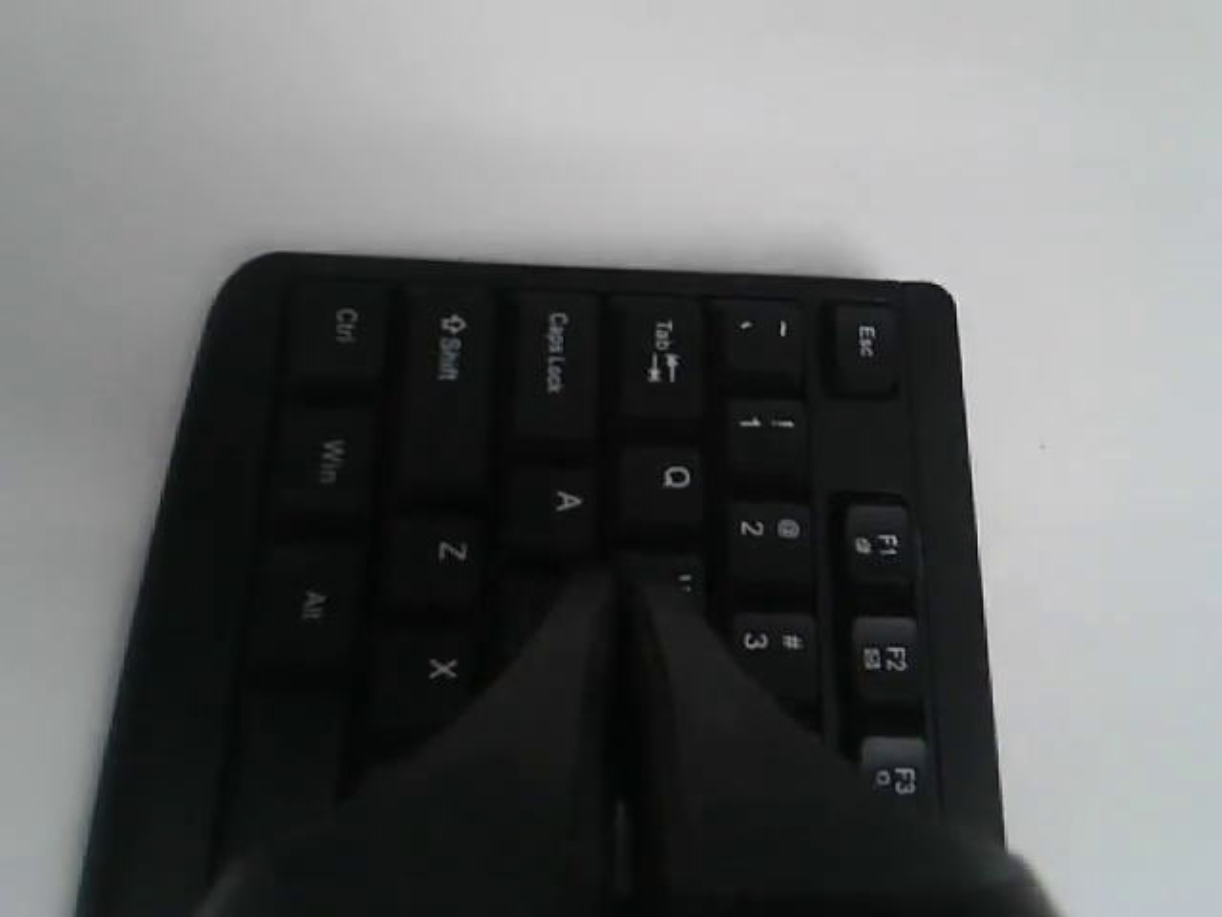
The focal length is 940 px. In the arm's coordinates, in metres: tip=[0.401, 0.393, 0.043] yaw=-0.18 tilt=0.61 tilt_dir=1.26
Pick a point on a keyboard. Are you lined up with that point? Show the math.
Keyboard: pixel (417, 438)
Going straight down, the gripper lands at: (584, 676)
Offset right in the image ≈ -0.031 m
Offset up in the image ≈ 0.039 m
Image right, in the arm's axes = (cos(yaw), sin(yaw)) = (cos(-0.18), sin(-0.18)) = (0.984, -0.179)
Image up, in the arm's axes = (-sin(yaw), cos(yaw)) = (0.179, 0.984)
Move = offset right × image right + offset up × image up = -0.031 × (0.984, -0.179) + 0.039 × (0.179, 0.984) = (-0.024, 0.044) m
Goal = tip + move = (0.401, 0.393) + (-0.024, 0.044) = (0.377, 0.437) m
Distance to move = √((-0.024)² + 0.044²) = 0.050 m
Lined up (within 0.02 m)? 0.050 ≥ 0.02, so no
